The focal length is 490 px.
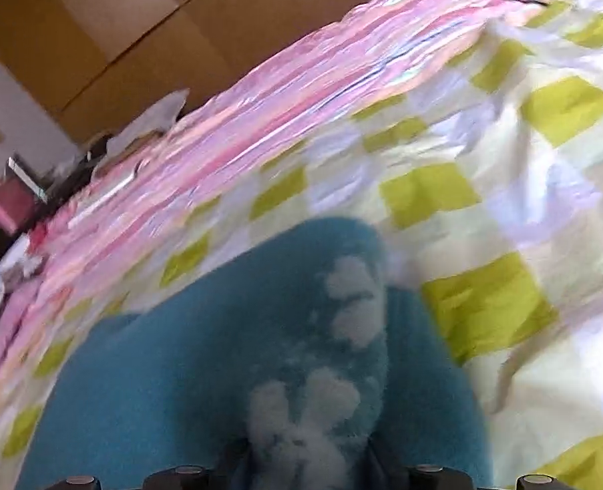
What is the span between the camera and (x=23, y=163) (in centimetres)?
151.0

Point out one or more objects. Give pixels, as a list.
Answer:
- garment (312,400)

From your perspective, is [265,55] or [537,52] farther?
[265,55]

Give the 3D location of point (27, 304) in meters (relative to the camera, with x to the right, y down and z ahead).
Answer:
(-0.546, 0.100, 0.883)

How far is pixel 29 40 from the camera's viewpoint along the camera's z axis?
2.020m

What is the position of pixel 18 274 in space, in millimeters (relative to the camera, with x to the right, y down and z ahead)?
(-602, 42, 941)

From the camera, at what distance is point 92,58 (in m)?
2.099

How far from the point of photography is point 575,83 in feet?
0.940

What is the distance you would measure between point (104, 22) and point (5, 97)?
0.579 metres

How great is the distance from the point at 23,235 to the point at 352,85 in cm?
120.2

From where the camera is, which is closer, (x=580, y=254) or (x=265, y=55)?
(x=580, y=254)

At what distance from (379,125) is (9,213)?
4.862 ft

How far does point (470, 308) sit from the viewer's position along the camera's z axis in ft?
0.709

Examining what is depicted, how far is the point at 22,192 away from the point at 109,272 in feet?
3.865

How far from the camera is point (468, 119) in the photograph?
35.6cm

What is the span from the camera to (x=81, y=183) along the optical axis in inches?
58.82

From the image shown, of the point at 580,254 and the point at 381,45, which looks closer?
the point at 580,254

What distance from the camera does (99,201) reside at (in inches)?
44.82
